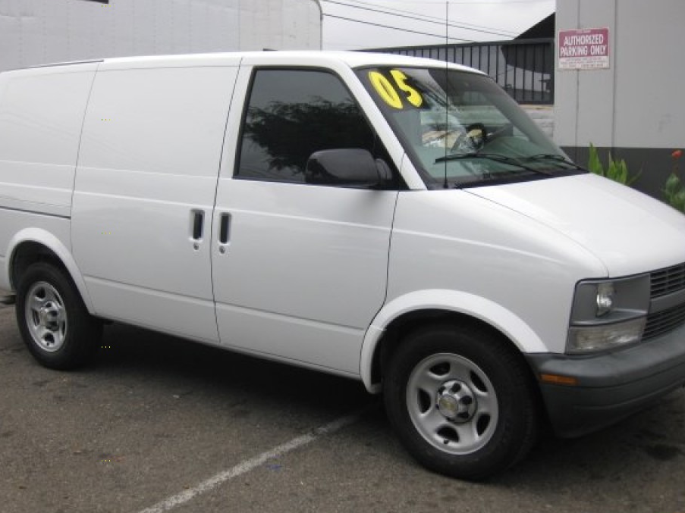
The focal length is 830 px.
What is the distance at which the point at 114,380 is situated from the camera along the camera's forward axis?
5.48 m

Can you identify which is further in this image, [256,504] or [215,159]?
[215,159]

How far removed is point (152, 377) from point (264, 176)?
1.89 m

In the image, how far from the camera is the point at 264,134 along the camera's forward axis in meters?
4.48

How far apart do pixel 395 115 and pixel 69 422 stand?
8.30 ft

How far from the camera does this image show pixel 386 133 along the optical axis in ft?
13.2

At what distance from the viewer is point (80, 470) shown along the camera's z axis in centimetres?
407

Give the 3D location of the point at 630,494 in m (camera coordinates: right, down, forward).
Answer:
(1.31, 1.08, 3.76)

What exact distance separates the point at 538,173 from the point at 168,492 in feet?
8.04

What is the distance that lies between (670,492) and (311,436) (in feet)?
5.91

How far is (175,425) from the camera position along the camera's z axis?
183 inches

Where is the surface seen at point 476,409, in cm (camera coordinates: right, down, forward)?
(61, 71, 381)

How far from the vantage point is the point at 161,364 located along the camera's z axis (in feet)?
19.2

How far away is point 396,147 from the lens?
3983mm

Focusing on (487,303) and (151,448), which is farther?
(151,448)

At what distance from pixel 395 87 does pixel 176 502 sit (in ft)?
7.49

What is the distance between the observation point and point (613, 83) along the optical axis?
9505 millimetres

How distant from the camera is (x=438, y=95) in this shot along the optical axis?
4.41 m

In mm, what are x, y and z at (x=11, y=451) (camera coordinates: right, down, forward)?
(-1726, 1017, 4313)

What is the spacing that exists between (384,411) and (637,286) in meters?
1.79

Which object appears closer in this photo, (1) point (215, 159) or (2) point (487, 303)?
(2) point (487, 303)
